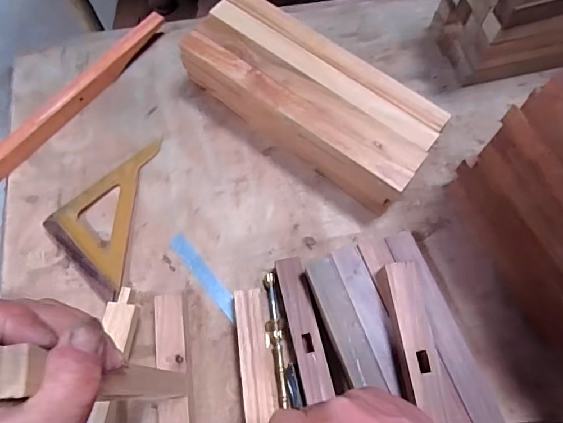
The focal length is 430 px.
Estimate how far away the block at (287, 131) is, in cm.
54.5
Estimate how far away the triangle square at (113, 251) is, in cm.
53.8
